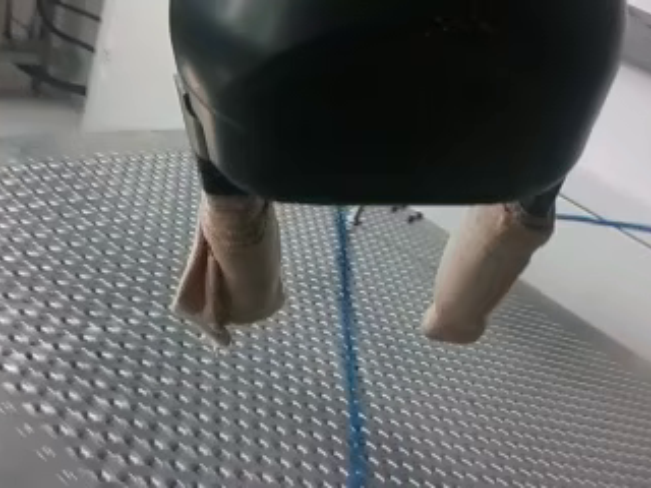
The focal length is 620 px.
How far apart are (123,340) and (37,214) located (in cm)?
16.9

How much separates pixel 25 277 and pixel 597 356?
0.628 meters

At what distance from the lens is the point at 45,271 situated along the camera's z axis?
486mm

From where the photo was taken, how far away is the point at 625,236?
1.176 meters

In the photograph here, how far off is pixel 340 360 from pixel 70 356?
8.70 inches

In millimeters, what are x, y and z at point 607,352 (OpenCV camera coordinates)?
(348, 135, 761)

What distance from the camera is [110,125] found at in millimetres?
1927

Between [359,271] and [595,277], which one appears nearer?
[359,271]

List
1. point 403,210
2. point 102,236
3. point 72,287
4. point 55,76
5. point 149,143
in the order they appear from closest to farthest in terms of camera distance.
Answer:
point 72,287 < point 102,236 < point 149,143 < point 403,210 < point 55,76

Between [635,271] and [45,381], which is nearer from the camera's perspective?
[45,381]

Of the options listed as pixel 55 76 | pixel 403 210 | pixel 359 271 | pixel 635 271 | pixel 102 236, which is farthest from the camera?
pixel 55 76

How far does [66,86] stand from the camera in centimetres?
228.5

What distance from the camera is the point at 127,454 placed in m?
0.372

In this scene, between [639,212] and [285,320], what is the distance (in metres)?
0.919

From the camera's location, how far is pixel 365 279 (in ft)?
2.229

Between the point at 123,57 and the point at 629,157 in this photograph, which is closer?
the point at 629,157

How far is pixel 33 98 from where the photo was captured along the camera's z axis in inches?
89.92

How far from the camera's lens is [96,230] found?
1.832 ft

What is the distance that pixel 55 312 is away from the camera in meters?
0.452

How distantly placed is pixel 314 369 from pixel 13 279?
242mm

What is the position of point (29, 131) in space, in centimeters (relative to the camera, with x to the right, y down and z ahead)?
(-97.9, -37.3, 207.0)

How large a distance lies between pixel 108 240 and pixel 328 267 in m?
0.230

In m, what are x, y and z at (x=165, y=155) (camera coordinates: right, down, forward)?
(-0.192, -0.106, 0.747)
